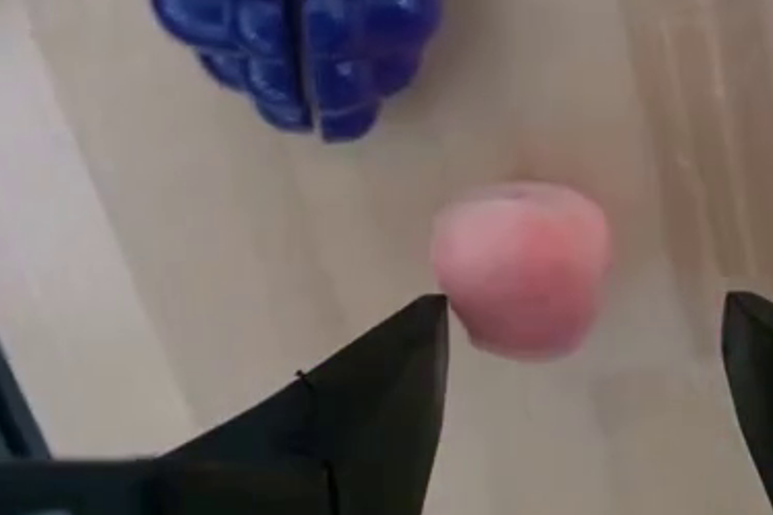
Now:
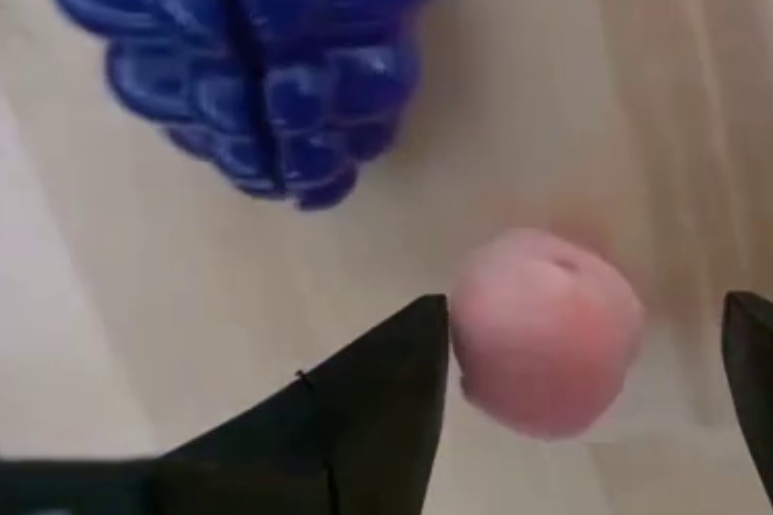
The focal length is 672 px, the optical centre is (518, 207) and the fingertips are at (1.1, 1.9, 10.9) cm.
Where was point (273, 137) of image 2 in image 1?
[306, 66]
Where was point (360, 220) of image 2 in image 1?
[379, 156]
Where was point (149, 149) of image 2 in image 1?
[184, 83]
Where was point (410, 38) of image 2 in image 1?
out of view
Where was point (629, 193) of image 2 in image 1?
[632, 135]
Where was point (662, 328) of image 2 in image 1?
[659, 265]
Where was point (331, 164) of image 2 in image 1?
[357, 96]
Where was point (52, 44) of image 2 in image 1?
out of view
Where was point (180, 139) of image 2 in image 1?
[215, 68]
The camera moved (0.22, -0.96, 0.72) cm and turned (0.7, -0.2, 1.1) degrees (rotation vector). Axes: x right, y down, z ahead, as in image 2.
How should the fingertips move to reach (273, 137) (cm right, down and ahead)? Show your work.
In image 1: (306, 66)
Lens distortion: small
With the camera's turn undone = (306, 66) rotated by (-0.7, 0.2, -1.1) degrees = (307, 79)
Disparity in y = 79 - 137 = -58 px
Pixels from centre = 79 - 207 = -128 px
Depth = (focal length * move down - pixels from centre * move ahead) / disparity = (672 * (-0.96) - (-128) * 0.72) / (-58) = (-645.12 - (-92.16)) / (-58) = -552.96 / (-58) = 9.5 cm
Right of the camera = (x - centre x) * depth / focal length = (273 - 518) * 9.5 / 672 = -3.5 cm
Down from the camera = (y - centre y) * depth / focal length = (137 - 207) * 9.5 / 672 = -1.0 cm
From the fingertips = (right, down, depth) - fingertips = (-3.5, -1.0, 9.5) - (1.1, 1.9, 10.9) = (-4.6, -2.9, -1.4) cm
Between the fingers? no
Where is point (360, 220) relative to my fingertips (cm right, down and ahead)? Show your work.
In image 1: (379, 156)
Lens distortion: small
With the camera's turn undone = (379, 156) rotated by (-0.7, 0.2, -1.1) degrees = (381, 167)
Disparity in y = 167 - 220 = -53 px
Pixels from centre = 167 - 207 = -40 px
Depth = (focal length * move down - pixels from centre * move ahead) / disparity = (672 * (-0.96) - (-40) * 0.72) / (-53) = (-645.12 - (-28.8)) / (-53) = -616.32 / (-53) = 11.6 cm
Right of the camera = (x - centre x) * depth / focal length = (360 - 518) * 11.6 / 672 = -2.7 cm
Down from the camera = (y - centre y) * depth / focal length = (220 - 207) * 11.6 / 672 = 0.2 cm
From the fingertips = (right, down, depth) - fingertips = (-2.7, 0.2, 11.6) - (1.1, 1.9, 10.9) = (-3.8, -1.7, 0.7) cm
Between the fingers? maybe
